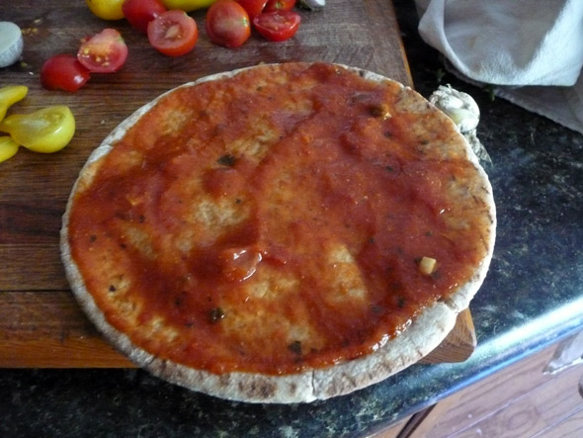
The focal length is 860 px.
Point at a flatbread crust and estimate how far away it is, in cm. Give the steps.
Position in the image: (303, 380)
Edge pixels: (75, 294), (463, 308)
Span in the image = sqrt((463 - 75)^2 + (308 - 294)^2) = 388 px
Real span: about 20.4 cm
Depth = focal length * real span / span in the image = 860 * 20.4 / 388 = 45.2 cm
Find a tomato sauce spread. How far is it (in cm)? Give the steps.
Position in the image: (277, 220)
Edge pixels: (72, 253), (481, 188)
Span in the image = sqrt((481 - 72)^2 + (253 - 188)^2) = 414 px
Real span: about 23.9 cm
Depth = focal length * real span / span in the image = 860 * 23.9 / 414 = 49.6 cm
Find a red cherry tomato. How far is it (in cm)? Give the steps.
Position in the image: (104, 51)
Edge pixels: (79, 61), (124, 43)
Span in the image = sqrt((124 - 79)^2 + (61 - 43)^2) = 48 px
Real span: about 3.4 cm
Depth = focal length * real span / span in the image = 860 * 3.4 / 48 = 60.9 cm
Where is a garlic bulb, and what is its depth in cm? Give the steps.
Position in the image: (461, 116)
Edge pixels: (442, 85), (491, 163)
Span in the image = sqrt((491 - 442)^2 + (163 - 85)^2) = 92 px
Real span: about 6.2 cm
Depth = focal length * real span / span in the image = 860 * 6.2 / 92 = 58.0 cm
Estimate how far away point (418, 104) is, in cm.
55.3
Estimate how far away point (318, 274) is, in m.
0.476
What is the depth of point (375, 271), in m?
0.477
